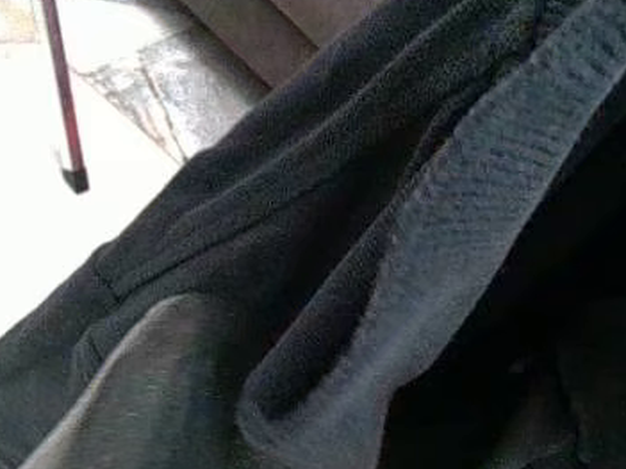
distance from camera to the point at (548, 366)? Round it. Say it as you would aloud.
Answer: Ten centimetres.
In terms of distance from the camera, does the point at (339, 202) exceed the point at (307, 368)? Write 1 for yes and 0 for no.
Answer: 1
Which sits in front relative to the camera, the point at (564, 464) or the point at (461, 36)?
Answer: The point at (461, 36).
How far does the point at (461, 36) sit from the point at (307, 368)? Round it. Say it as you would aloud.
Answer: Four centimetres.
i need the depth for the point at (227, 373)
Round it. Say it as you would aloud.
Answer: Eight centimetres.
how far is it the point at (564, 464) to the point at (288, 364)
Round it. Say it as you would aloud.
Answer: Five centimetres.
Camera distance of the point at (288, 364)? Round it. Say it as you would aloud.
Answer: Seven centimetres.
